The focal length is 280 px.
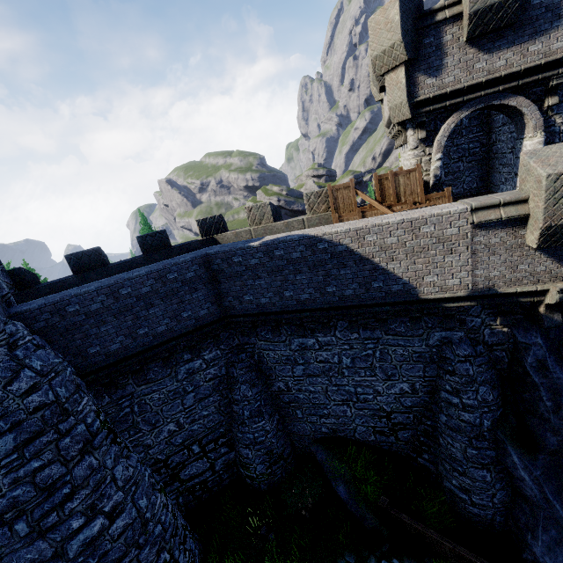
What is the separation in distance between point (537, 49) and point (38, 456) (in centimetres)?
1817

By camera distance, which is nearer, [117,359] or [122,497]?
[122,497]

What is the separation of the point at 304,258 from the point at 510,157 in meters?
10.2

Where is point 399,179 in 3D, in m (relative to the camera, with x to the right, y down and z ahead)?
(4.67, -4.01, 11.10)

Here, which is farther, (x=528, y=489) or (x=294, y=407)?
(x=294, y=407)

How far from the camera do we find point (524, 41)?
8.94m

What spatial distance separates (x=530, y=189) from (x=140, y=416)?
14135 millimetres

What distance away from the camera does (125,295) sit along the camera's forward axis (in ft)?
30.3

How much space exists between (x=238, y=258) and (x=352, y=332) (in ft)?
15.9

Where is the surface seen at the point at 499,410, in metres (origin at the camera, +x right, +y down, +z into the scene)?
(7.00, 4.14, 9.05)

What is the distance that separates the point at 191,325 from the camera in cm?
1043

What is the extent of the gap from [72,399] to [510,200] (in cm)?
1239

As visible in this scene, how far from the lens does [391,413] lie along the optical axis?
11.1 meters

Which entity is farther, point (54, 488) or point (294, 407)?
point (294, 407)

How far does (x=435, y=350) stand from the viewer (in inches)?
380

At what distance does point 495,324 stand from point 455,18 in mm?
9964

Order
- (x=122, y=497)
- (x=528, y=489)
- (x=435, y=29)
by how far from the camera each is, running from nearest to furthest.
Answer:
1. (x=122, y=497)
2. (x=528, y=489)
3. (x=435, y=29)

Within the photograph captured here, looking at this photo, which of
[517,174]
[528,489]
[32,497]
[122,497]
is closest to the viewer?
[32,497]

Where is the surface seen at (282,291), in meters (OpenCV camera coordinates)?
(0.05, 0.36, 9.91)

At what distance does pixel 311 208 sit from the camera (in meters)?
12.8

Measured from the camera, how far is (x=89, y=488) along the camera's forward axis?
729cm

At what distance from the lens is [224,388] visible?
39.7 ft

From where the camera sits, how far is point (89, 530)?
709 cm
